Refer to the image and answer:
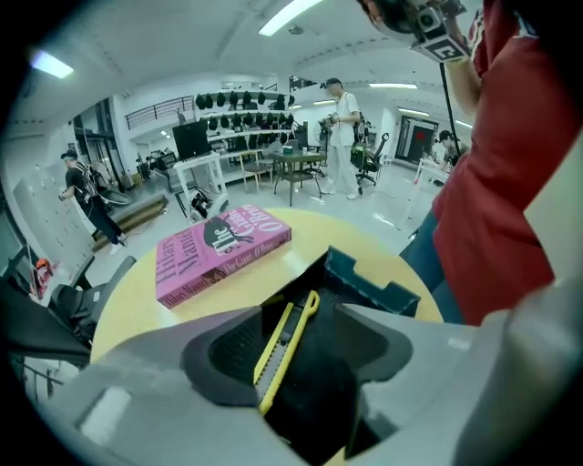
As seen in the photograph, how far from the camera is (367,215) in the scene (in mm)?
1619

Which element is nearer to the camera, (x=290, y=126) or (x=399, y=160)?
(x=290, y=126)

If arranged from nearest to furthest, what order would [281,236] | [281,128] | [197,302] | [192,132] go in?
[197,302] < [281,236] < [192,132] < [281,128]

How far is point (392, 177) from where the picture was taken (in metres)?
2.804

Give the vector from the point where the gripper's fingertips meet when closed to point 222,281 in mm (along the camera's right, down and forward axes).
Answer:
(-123, 18, 88)

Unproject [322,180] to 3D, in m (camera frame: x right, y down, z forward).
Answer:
(0.528, -1.078, 2.510)

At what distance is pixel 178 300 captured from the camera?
0.156 m

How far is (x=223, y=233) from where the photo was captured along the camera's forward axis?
0.827 ft

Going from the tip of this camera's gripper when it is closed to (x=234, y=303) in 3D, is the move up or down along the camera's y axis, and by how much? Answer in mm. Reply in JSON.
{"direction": "down", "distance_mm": 40}

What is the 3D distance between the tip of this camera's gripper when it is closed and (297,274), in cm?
10.3

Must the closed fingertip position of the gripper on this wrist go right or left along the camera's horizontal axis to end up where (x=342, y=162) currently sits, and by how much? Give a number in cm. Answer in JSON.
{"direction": "right", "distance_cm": 67.2}

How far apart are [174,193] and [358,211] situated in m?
2.530

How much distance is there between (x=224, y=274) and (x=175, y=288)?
0.077 meters

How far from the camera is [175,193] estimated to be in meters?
1.507

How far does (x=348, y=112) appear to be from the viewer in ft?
4.514

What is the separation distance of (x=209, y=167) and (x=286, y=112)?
1.930 m

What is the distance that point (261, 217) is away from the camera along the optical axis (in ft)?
0.961

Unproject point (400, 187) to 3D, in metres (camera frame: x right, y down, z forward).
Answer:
(2.147, -0.999, 2.335)

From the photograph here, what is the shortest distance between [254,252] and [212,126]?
2.873 meters

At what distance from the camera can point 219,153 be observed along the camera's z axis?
2299mm

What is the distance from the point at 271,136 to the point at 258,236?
3079 mm

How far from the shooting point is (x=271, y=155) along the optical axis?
67.02 inches

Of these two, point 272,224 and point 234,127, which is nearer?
point 272,224

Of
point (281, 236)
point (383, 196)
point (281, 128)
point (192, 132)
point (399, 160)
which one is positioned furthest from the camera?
point (399, 160)

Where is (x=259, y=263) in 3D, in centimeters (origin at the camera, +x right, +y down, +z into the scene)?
(-6.2, 4.6, 22.9)

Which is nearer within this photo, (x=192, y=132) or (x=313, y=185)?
(x=192, y=132)

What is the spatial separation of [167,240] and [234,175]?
298.6cm
